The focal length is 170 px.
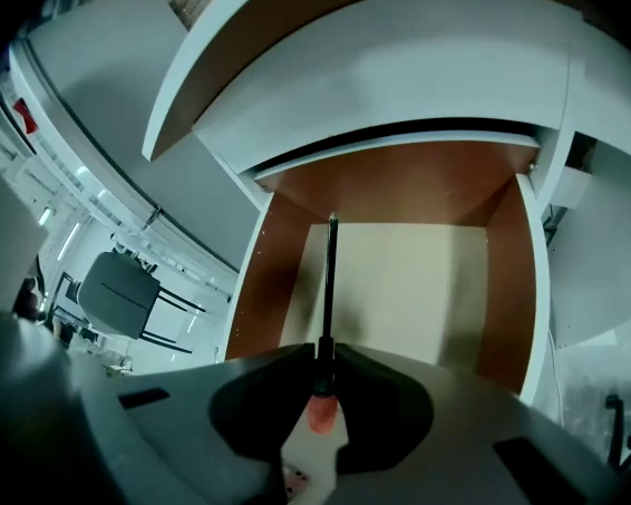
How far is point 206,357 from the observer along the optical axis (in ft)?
3.257

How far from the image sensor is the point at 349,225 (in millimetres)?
267

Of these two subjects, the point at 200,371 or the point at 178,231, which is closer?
the point at 200,371

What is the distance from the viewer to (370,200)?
195 mm

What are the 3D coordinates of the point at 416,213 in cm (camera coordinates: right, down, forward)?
(12.6, -5.0, 19.0)

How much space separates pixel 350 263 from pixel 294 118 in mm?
193

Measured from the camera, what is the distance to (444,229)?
0.618 feet

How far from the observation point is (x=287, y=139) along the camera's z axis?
134mm

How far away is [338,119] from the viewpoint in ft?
0.340

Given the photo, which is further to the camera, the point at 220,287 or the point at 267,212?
the point at 220,287

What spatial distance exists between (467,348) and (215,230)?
67.0 centimetres

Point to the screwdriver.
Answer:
[329, 283]

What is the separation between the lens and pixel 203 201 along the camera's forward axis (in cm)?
47.8

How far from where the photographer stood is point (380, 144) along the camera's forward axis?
12.0cm

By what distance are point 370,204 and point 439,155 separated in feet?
0.339

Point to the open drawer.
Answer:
(505, 295)

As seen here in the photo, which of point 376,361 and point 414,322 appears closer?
point 376,361

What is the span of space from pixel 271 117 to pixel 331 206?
14.0 cm

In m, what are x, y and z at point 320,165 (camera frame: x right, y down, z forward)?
(0.005, -0.089, 0.162)
